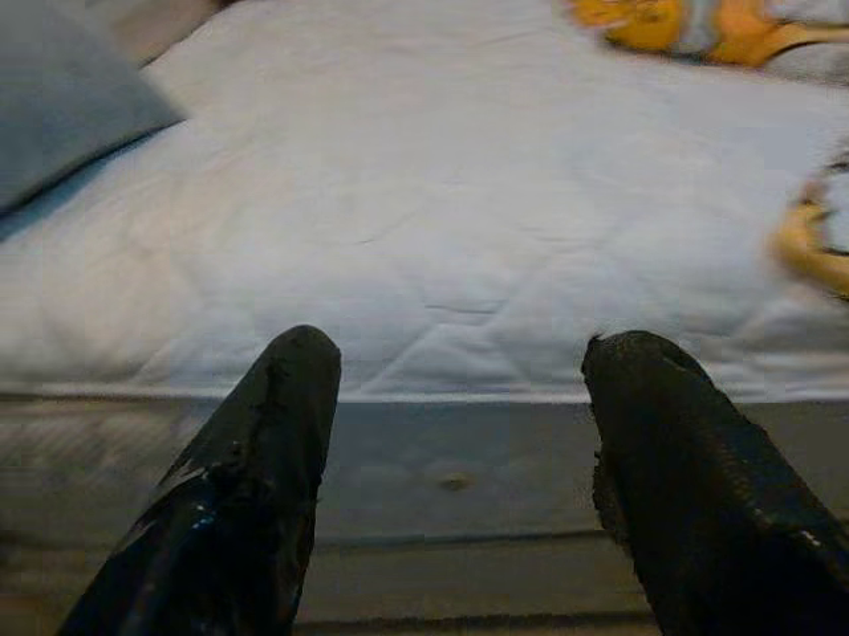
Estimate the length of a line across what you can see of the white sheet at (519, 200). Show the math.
Real span ≈ 69.1 cm
Edge pixels: (39, 200), (787, 200)
Apparent span = 787 - 39 = 748 px
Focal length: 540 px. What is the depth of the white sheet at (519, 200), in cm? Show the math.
Distance from the camera = focal length × real span / apparent span = 540 × 69.1 / 748 = 49.9 cm
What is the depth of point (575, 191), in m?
0.493
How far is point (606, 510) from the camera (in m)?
0.092
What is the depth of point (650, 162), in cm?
51.9
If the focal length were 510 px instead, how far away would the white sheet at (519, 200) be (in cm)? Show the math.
Distance from the camera = focal length × real span / apparent span = 510 × 69.1 / 748 = 47.1 cm
